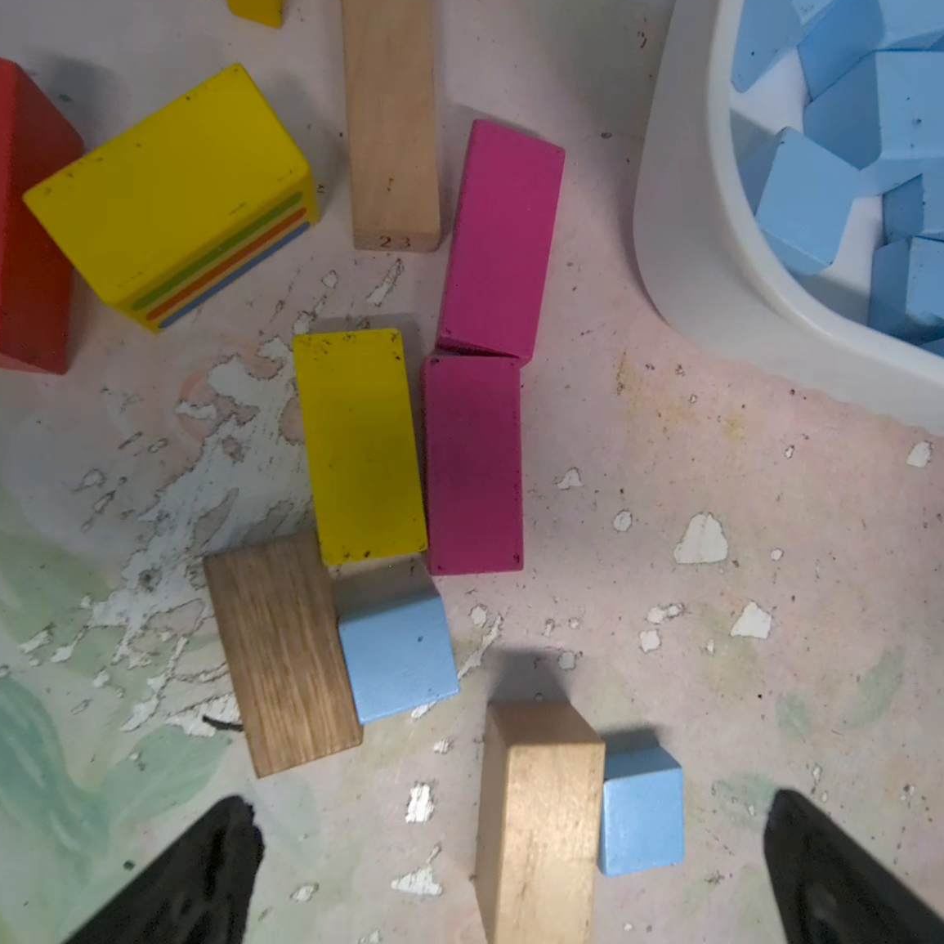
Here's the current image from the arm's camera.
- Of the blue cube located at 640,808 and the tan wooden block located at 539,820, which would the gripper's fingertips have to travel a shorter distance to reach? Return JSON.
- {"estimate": "tan wooden block"}
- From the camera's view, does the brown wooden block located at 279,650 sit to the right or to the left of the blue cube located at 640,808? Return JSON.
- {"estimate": "left"}
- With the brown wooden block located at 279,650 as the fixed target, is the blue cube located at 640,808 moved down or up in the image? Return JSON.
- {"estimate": "up"}
